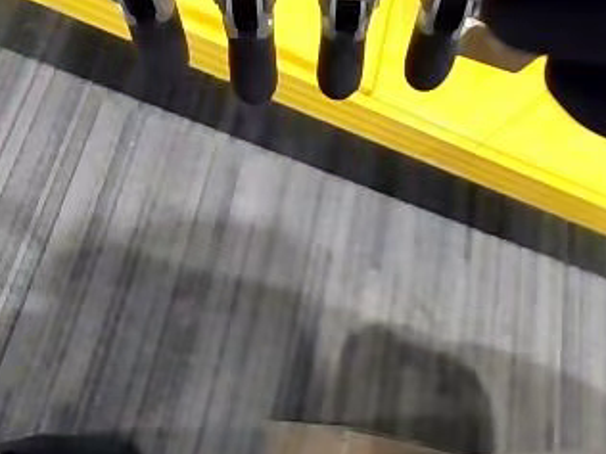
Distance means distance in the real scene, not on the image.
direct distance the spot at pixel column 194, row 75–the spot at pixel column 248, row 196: 5.5 inches
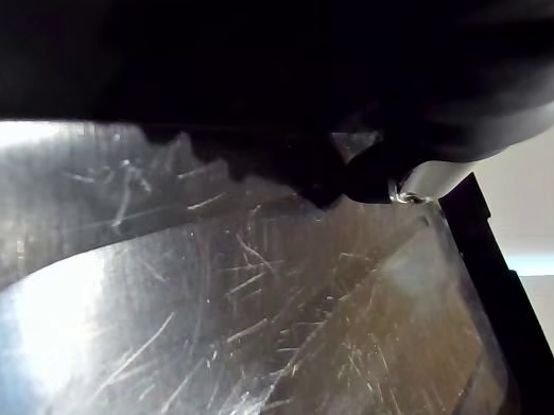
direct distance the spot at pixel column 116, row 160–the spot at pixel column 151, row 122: 0.5 inches
